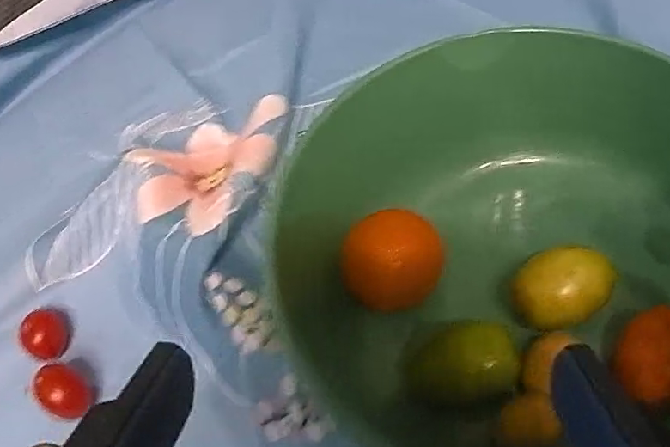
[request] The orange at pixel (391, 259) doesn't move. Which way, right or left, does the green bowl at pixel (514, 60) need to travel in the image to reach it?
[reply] left
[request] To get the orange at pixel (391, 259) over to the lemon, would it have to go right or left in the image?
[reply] right
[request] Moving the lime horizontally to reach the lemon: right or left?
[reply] right
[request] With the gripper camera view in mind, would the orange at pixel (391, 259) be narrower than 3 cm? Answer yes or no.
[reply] no
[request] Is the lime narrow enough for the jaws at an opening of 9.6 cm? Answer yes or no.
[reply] yes
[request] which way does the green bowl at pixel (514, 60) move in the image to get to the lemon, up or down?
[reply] down
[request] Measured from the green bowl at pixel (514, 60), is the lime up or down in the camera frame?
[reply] down
